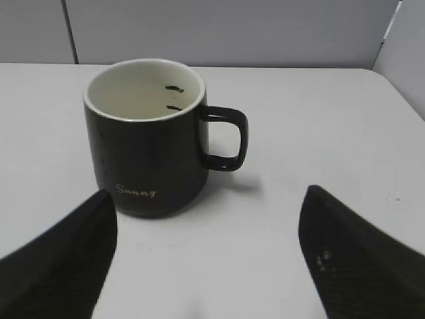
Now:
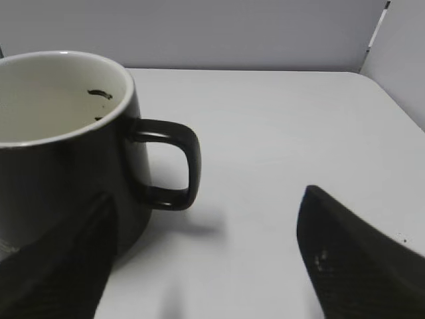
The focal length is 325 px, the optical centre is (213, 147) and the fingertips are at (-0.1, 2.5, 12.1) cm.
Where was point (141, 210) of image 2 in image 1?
[203, 170]
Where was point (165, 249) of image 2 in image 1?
[218, 201]
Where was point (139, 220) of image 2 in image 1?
[200, 179]
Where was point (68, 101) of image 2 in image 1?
[151, 94]
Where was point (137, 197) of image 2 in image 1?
[202, 160]
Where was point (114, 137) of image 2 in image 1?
[191, 120]
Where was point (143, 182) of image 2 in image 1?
[205, 152]
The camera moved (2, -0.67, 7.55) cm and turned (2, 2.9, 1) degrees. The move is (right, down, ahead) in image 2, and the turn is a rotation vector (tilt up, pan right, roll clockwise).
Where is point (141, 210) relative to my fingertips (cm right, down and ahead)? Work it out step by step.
Same point in image 1: (203, 170)
Lens distortion: small
Without the rotation = (203, 170) rotated by (-2, -2.9, -1) degrees = (187, 182)
Shift in x = 187 − 141 = 46 px
Pixels from centre = 187 − 213 = -26 px
Depth = (focal length × move right − pixels from centre × move ahead) / shift = (325 × 2 − (-26) × 7.55) / 46 = (650 − (-196.3)) / 46 = 846.3 / 46 = 18.4 cm
Right of the camera = (x − centre x) × depth / focal length = (141 − 213) × 18.4 / 325 = -4.1 cm
Down from the camera = (y − centre y) × depth / focal length = (210 − 147) × 18.4 / 325 = 3.6 cm
Offset = (right, down, depth) − fingertips = (-4.1, 3.6, 18.4) − (-0.1, 2.5, 12.1) = (-4.0, 1.1, 6.3) cm
Would closing now pinch that exact spot? no
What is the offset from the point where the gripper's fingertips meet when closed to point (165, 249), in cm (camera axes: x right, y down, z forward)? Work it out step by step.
Same point in image 1: (218, 201)
Lens distortion: small
Without the rotation = (218, 201) rotated by (-2, -2.9, -1) degrees = (203, 213)
Shift in x = 203 − 165 = 38 px
Pixels from centre = 203 − 213 = -10 px
Depth = (focal length × move right − pixels from centre × move ahead) / shift = (325 × 2 − (-10) × 7.55) / 38 = (650 − (-75.5)) / 38 = 725.5 / 38 = 19.1 cm
Right of the camera = (x − centre x) × depth / focal length = (165 − 213) × 19.1 / 325 = -2.8 cm
Down from the camera = (y − centre y) × depth / focal length = (249 − 147) × 19.1 / 325 = 6.0 cm
Offset = (right, down, depth) − fingertips = (-2.8, 6.0, 19.1) − (-0.1, 2.5, 12.1) = (-2.7, 3.5, 7.0) cm
Would closing now pinch that exact spot? no
